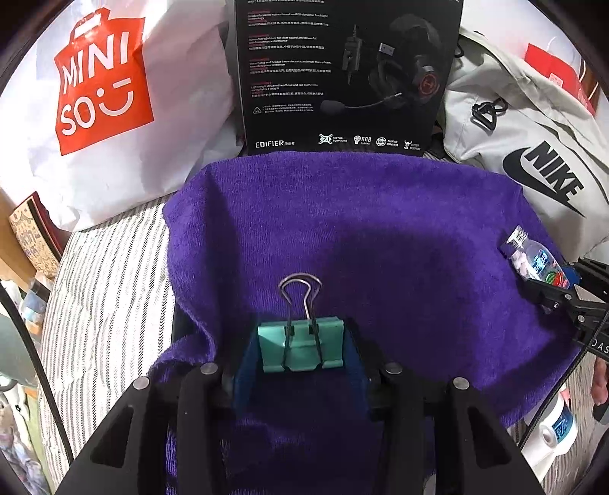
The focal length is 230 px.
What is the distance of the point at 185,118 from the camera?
13.6 centimetres

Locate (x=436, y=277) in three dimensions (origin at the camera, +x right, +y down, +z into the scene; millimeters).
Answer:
(96, 9, 146)

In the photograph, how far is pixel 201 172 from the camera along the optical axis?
0.496ft

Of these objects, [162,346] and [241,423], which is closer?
[241,423]

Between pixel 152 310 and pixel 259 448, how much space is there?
0.361 ft

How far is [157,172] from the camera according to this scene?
152mm

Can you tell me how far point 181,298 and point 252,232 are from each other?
74mm

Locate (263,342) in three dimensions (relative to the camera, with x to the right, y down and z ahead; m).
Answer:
(-0.018, 0.037, 0.107)

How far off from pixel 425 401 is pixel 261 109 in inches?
9.22

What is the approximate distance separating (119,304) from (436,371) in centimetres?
21.9

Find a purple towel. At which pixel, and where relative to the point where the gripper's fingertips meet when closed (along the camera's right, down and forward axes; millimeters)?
(381,236), offset (59, -55, 32)

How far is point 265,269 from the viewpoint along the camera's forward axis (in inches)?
5.75

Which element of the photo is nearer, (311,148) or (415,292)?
(415,292)

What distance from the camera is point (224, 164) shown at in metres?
0.157

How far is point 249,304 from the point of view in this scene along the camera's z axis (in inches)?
5.25

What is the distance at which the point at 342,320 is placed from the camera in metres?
0.108

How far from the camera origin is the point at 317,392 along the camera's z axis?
107 millimetres

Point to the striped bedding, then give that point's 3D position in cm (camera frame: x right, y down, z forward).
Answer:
(110, 274), at (-15.8, 0.9, 14.7)

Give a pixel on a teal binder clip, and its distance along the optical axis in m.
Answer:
(301, 348), 0.108 m

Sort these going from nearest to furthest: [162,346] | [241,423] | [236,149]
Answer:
1. [241,423]
2. [162,346]
3. [236,149]
